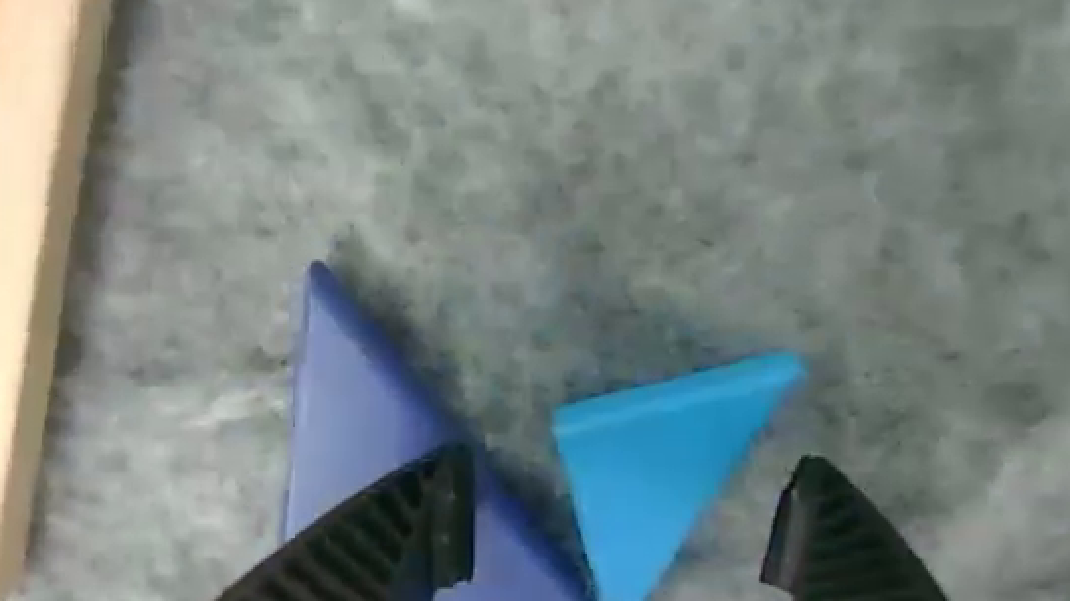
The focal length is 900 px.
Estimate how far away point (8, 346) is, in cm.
12.0
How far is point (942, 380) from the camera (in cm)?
12.7
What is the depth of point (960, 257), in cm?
12.2
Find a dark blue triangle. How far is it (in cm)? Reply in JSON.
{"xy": [368, 429], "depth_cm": 12.6}
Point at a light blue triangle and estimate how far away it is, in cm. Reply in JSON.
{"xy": [665, 451], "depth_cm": 12.0}
